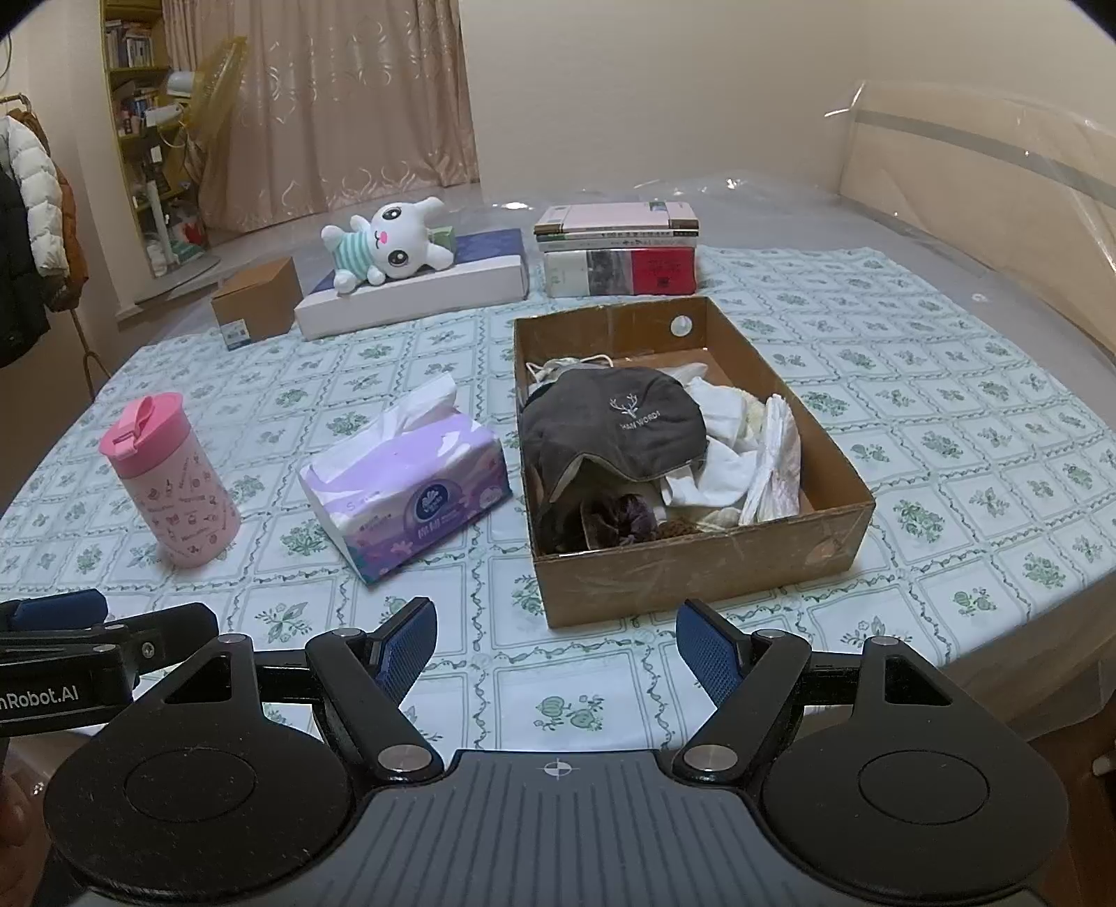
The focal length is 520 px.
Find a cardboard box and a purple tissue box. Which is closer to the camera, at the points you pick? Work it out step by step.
Cardboard box: pixel (586, 587), depth ≈ 28.9 cm
Purple tissue box: pixel (420, 486), depth ≈ 34.1 cm
Comparison: 28.9 < 34.1
Closer: cardboard box
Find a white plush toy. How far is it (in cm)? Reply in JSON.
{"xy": [393, 247], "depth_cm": 66.5}
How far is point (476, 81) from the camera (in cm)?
114.5
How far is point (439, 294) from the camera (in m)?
0.70
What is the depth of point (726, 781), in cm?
5.2
